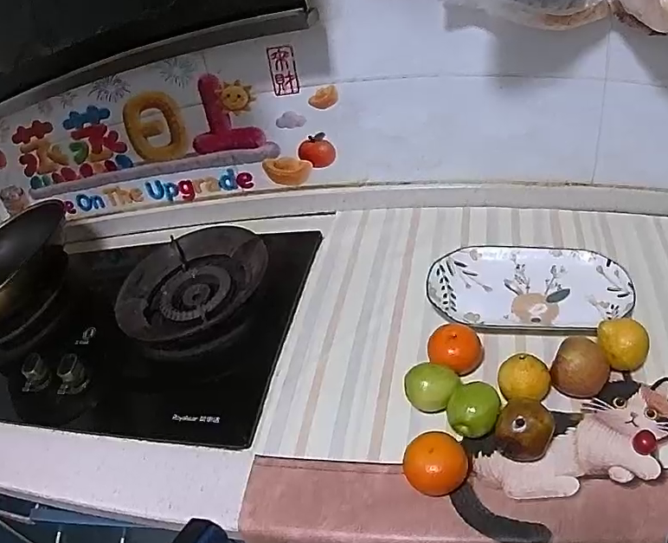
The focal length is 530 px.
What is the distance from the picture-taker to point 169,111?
864mm

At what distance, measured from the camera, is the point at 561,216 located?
808mm

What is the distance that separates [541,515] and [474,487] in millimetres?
76

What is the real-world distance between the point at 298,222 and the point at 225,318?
0.271 metres

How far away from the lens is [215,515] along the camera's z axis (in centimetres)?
53.0

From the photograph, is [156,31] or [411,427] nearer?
[411,427]

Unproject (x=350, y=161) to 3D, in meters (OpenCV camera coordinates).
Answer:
(0.023, -0.183, 0.873)

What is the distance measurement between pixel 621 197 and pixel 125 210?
0.928 metres

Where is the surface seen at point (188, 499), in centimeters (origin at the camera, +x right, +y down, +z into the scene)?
(-17.6, 24.8, 55.2)

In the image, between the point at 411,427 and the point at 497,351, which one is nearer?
the point at 411,427

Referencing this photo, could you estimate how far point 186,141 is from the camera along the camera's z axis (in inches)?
35.43

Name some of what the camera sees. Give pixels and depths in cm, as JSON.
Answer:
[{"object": "brownish pear", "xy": [579, 365], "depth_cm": 52.2}, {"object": "dark mottled pear", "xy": [523, 430], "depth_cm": 47.1}, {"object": "oval patterned plate", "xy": [531, 287], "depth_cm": 68.6}, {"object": "cat-shaped mat", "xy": [581, 450], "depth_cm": 49.2}, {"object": "yellow pear", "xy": [622, 344], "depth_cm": 53.2}, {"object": "yellow citrus", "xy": [523, 377], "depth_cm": 53.4}]

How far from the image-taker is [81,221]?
1.052 meters

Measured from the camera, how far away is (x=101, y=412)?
2.227 ft

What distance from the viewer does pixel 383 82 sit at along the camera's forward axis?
76.6 cm

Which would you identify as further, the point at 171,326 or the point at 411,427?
the point at 171,326

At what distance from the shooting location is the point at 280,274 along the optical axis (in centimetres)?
81.5

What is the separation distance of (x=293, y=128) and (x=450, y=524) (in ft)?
2.094
